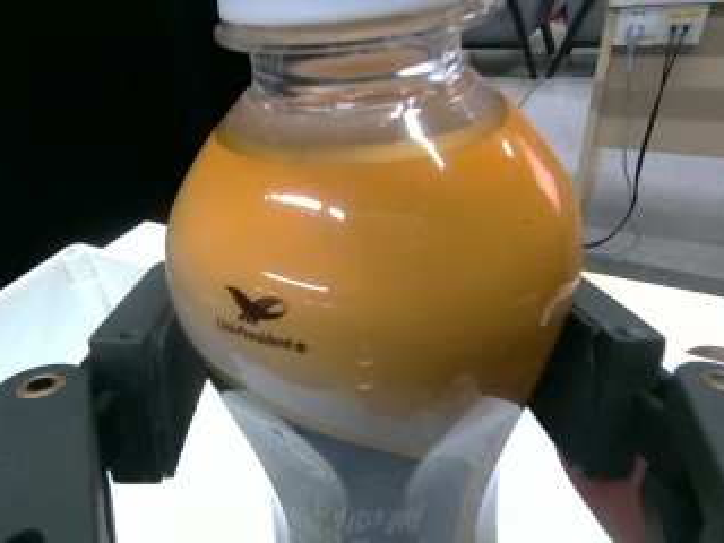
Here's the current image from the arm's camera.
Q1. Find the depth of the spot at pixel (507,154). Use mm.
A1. 66 millimeters.

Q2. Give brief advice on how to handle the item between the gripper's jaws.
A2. Keep upright and avoid squeezing hard

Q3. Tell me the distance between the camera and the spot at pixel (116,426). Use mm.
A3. 71 millimeters.

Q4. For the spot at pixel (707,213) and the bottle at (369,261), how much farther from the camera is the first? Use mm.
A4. 1606 millimeters.

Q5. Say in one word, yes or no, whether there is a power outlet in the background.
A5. Yes

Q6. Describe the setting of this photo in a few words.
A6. Indoor room, possibly an office

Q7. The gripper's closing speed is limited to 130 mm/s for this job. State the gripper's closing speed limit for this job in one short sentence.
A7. The closing speed limit is 130 mm/s.

